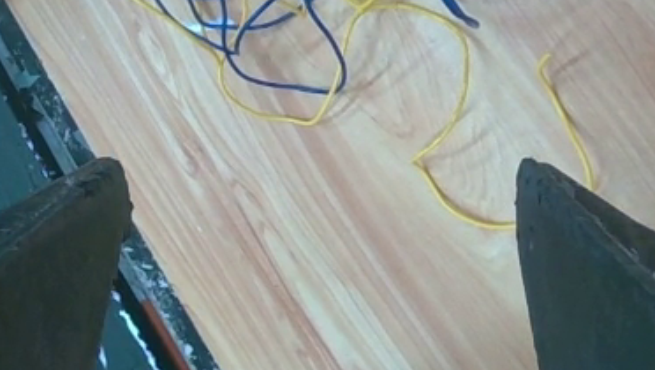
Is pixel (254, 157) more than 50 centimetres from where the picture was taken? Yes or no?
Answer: No.
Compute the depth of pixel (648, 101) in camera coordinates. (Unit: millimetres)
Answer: 250 millimetres.
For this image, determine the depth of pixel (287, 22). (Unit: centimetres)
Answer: 32.1 centimetres.
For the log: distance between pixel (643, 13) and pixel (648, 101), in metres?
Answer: 0.030 metres.
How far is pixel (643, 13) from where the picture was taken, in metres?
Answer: 0.243 metres.
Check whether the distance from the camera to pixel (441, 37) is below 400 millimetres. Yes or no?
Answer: Yes.
